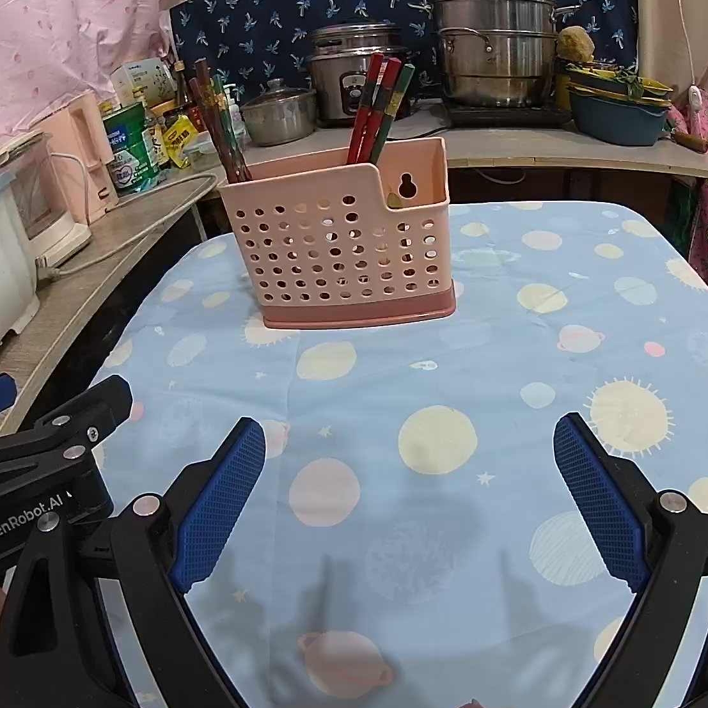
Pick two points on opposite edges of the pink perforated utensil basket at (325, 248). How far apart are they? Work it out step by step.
True size ≈ 16.0 cm
Edges: (330, 149), (350, 326)
Size in the image = sqrt((350 - 330)^2 + (326 - 149)^2) = 178 px
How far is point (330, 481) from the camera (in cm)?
23.7
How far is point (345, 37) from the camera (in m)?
0.733
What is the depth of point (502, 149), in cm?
65.7
